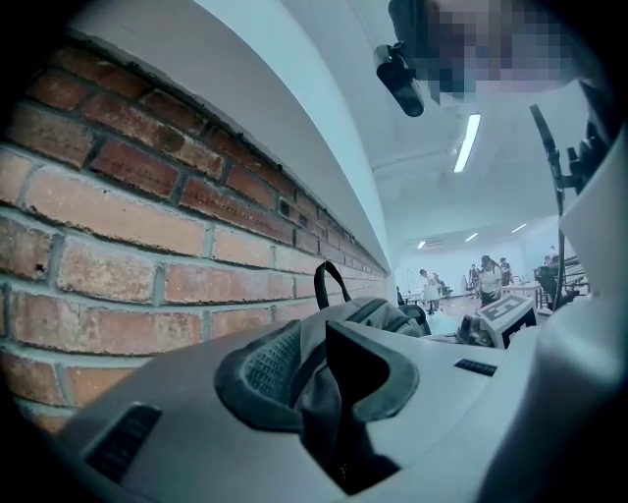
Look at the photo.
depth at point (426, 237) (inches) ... 110.1
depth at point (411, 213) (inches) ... 112.3
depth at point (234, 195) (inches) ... 8.4
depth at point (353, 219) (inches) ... 20.2
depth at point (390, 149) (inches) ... 64.9
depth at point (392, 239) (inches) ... 119.9
